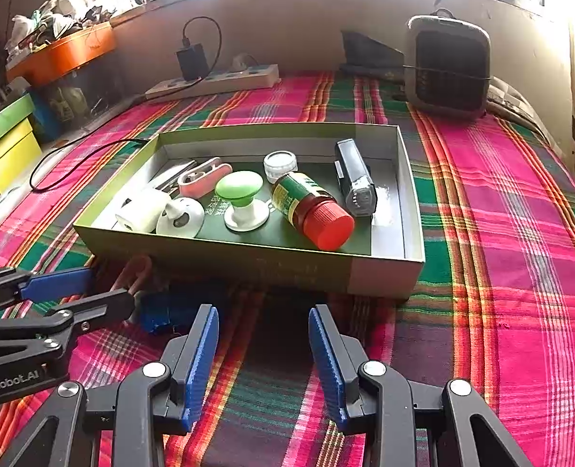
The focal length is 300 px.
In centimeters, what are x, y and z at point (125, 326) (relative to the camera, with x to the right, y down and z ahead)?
(-10.3, 6.0, 16.2)

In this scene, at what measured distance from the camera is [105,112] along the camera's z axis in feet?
1.772

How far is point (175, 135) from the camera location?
280 millimetres

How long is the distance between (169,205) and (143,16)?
586mm

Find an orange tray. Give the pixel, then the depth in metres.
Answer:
(63, 51), 0.373 metres

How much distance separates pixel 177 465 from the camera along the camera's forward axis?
0.339 ft

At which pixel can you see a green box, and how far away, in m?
(414, 224), 0.164 m

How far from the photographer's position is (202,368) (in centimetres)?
8.5

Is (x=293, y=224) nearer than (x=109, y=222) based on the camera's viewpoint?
Yes

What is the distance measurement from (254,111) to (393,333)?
0.319 meters

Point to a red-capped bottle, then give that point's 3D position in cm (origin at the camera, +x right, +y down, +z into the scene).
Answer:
(310, 210), at (1.4, -1.4, 17.7)

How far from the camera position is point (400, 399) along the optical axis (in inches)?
2.57

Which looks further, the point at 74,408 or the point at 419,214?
the point at 419,214

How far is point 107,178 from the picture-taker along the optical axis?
0.996 feet

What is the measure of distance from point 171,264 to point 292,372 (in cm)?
10.3

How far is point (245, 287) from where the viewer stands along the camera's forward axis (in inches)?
6.98

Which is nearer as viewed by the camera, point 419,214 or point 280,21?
point 419,214

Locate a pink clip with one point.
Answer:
(135, 269)

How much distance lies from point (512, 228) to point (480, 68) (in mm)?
219

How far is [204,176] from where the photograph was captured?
236mm

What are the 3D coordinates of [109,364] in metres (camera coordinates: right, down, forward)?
(-0.107, 0.080, 0.143)
